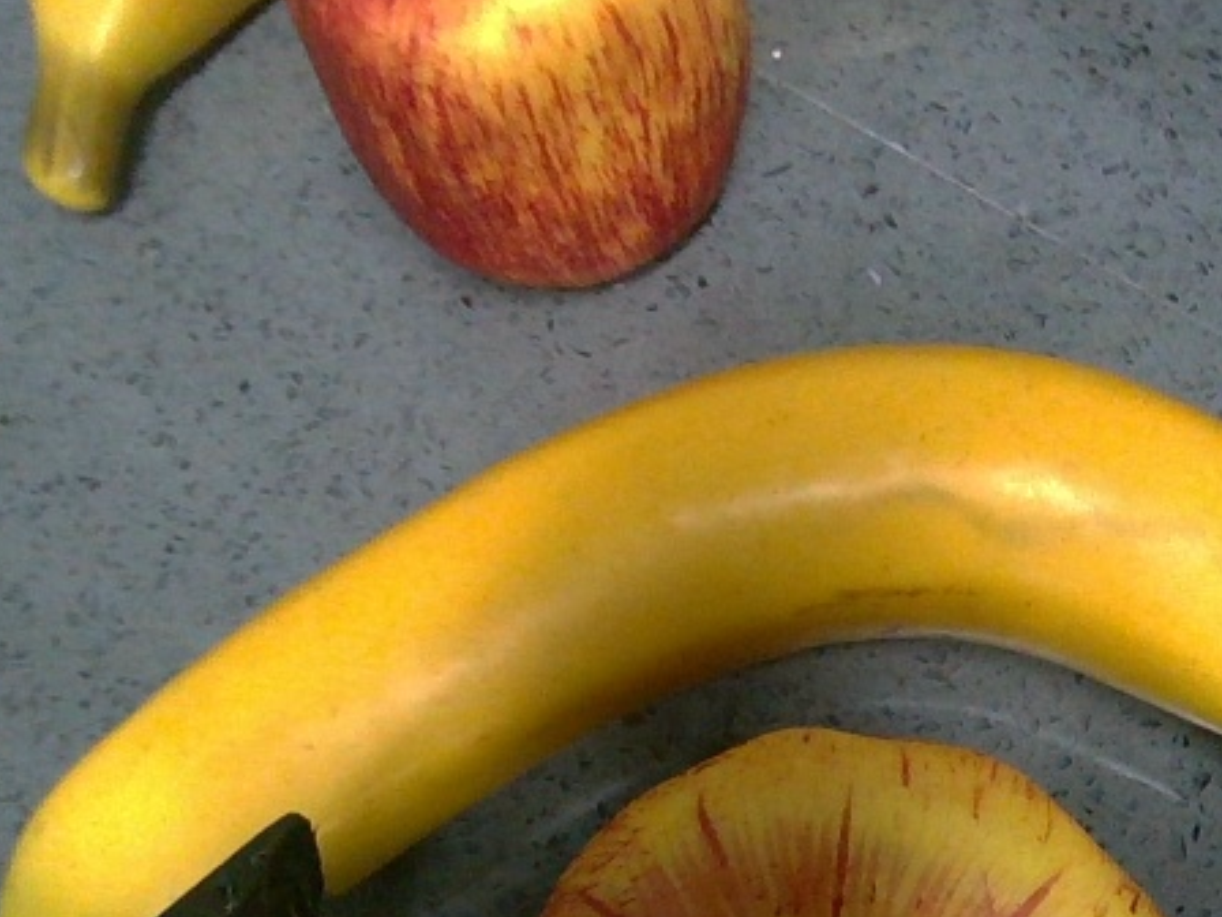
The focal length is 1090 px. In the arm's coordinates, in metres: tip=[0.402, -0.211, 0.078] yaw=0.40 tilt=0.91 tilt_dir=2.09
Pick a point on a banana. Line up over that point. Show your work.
Banana: at (1043, 506)
Going straight down, the gripper lands at: (752, 826)
Offset right in the picture: about 0.035 m
Offset up in the picture: about 0.042 m
Picture right, in the arm's axes = (cos(yaw), sin(yaw)) = (cos(0.40), sin(0.40)) = (0.921, 0.389)
Picture up, in the arm's axes = (-sin(yaw), cos(yaw)) = (-0.389, 0.921)
Move = offset right * picture right + offset up * picture up = 0.035 * (0.921, 0.389) + 0.042 * (-0.389, 0.921) = (0.016, 0.052) m
Target = tip + move = (0.402, -0.211) + (0.016, 0.052) = (0.418, -0.159) m
Distance to move = sqrt(0.016^2 + 0.052^2) = 0.054 m
Already lined up (within 0.02 m)? 0.054 >= 0.02, so no
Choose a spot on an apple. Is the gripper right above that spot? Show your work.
Apple: at (533, 83)
Going straight down, the gripper lands at: (752, 826)
Offset right in the picture: about -0.027 m
Offset up in the picture: about 0.100 m
Picture right, in the arm's axes = (cos(yaw), sin(yaw)) = (cos(0.40), sin(0.40)) = (0.921, 0.389)
Picture up, in the arm's axes = (-sin(yaw), cos(yaw)) = (-0.389, 0.921)
Move = offset right * picture right + offset up * picture up = -0.027 * (0.921, 0.389) + 0.100 * (-0.389, 0.921) = (-0.064, 0.082) m
Target = tip + move = (0.402, -0.211) + (-0.064, 0.082) = (0.338, -0.129) m
Distance to move = sqrt((-0.064)^2 + 0.082^2) = 0.104 m
Lined up (within 0.02 m)? 0.104 >= 0.02, so no
